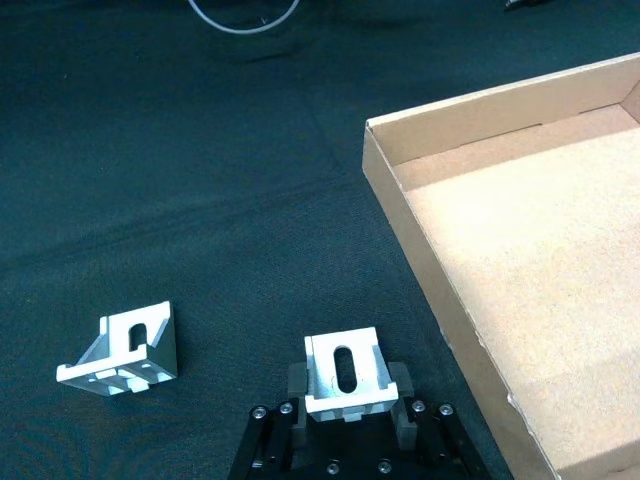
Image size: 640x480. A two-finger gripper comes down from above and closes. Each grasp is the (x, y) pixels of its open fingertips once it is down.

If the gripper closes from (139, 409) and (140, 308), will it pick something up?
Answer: Yes

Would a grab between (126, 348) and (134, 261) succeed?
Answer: No

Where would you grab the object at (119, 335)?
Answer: [[72, 360], [193, 329]]

